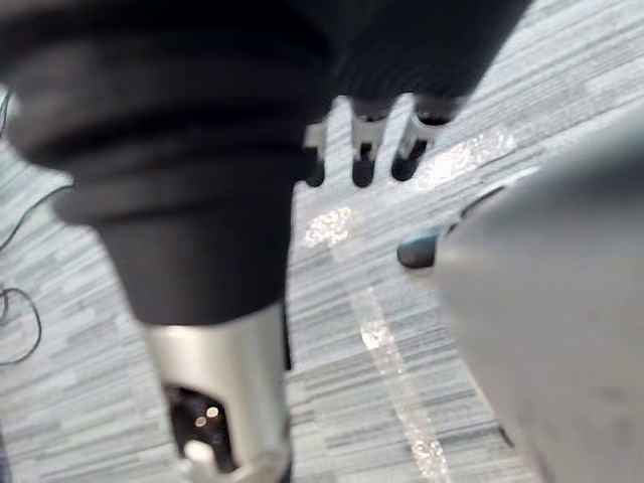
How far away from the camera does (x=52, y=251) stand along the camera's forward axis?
96.8 centimetres

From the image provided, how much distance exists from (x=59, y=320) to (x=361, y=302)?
3.108 feet

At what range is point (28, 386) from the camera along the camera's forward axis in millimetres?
958

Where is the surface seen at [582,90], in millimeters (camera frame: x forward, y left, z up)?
(506, -459, 278)

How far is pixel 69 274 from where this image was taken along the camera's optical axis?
36.57 inches

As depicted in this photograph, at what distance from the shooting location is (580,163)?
0.430ft

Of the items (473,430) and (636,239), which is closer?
(636,239)

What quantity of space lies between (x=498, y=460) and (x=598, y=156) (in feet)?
1.945

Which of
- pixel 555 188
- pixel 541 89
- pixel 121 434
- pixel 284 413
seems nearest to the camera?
pixel 284 413

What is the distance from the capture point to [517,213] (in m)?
0.158

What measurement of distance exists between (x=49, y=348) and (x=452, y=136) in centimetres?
126.1

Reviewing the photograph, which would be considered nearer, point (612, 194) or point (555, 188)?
point (612, 194)

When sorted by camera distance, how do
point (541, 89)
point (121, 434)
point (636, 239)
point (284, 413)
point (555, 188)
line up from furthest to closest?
point (121, 434) → point (541, 89) → point (555, 188) → point (636, 239) → point (284, 413)

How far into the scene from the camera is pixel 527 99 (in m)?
0.533

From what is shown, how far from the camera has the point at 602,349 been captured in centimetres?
12.7

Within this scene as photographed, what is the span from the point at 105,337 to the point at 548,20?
49.49 inches

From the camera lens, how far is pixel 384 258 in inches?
23.49

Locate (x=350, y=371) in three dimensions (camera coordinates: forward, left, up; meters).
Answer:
(0.608, -0.074, -0.240)

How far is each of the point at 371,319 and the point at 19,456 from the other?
1.258 m

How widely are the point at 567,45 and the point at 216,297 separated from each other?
75.5cm

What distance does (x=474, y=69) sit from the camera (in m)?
0.079

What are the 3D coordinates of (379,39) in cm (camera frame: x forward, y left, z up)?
(6.5, -1.4, 4.6)
